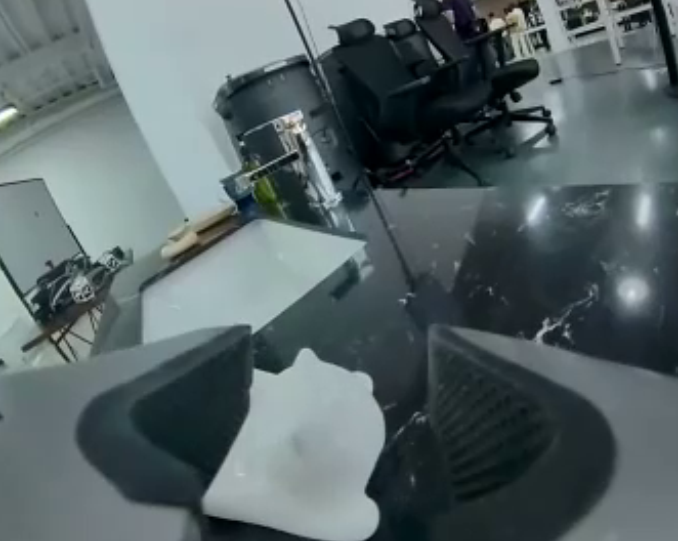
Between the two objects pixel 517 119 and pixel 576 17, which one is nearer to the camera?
pixel 517 119

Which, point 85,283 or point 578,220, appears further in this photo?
point 85,283

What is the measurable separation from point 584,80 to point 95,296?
4.092 m

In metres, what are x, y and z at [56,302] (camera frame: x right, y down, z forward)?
(-1.289, 0.229, 1.181)

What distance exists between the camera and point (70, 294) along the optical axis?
122.5 centimetres

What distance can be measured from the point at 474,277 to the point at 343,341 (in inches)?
4.47

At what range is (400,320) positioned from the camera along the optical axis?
0.240 metres

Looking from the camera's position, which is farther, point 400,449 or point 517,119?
point 517,119

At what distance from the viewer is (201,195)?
1.339m

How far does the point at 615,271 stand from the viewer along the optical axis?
17.0 centimetres

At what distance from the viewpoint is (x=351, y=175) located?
1.715 metres

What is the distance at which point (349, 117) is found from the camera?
180.1 centimetres

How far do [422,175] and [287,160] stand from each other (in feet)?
5.422

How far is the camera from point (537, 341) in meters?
0.169

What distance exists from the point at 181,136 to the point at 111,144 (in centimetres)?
355.1

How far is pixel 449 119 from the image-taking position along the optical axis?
138.5 centimetres

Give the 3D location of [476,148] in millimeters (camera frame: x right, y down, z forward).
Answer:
(1027, -855, 2045)

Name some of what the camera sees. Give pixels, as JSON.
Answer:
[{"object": "wavy-edged soap dish", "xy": [298, 451]}]
